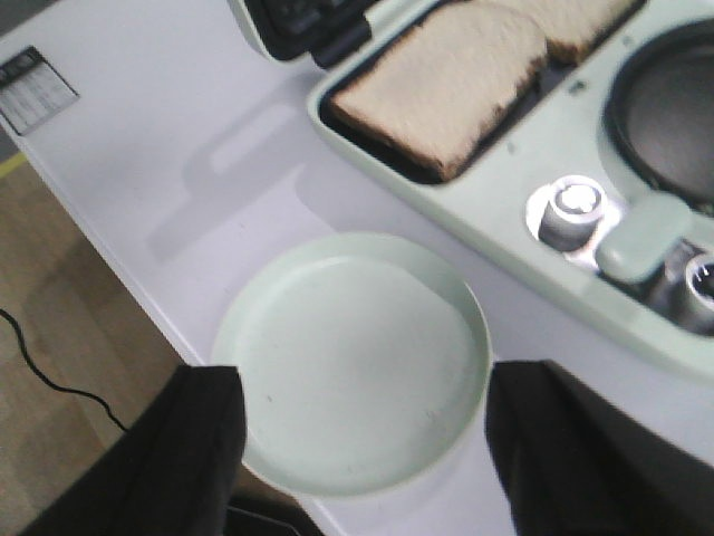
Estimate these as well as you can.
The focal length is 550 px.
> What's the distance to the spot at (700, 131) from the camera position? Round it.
Looks like 35 cm.
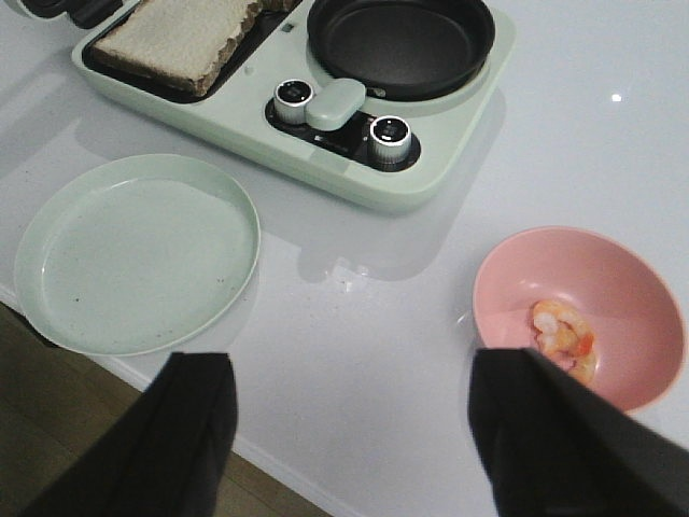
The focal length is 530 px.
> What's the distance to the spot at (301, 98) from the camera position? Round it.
Looks like 42 cm.
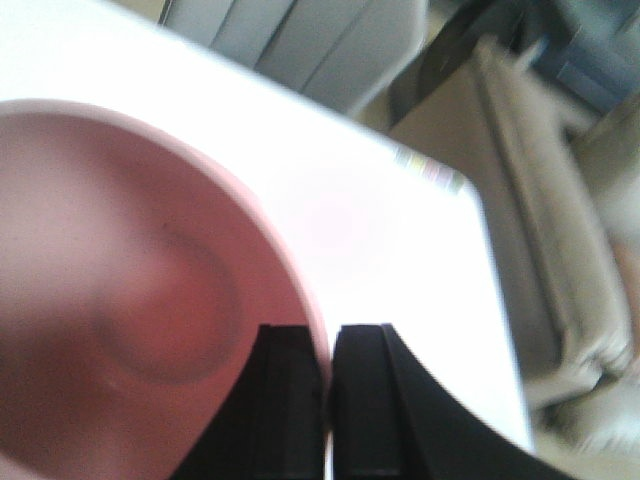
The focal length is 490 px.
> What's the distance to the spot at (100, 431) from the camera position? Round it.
Looks like 16 cm.
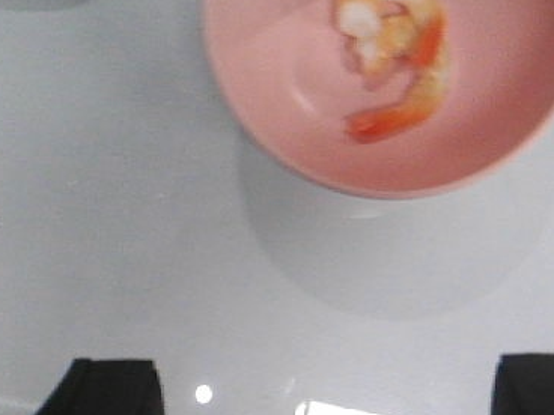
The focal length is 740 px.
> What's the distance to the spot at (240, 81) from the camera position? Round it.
Looks like 27 cm.
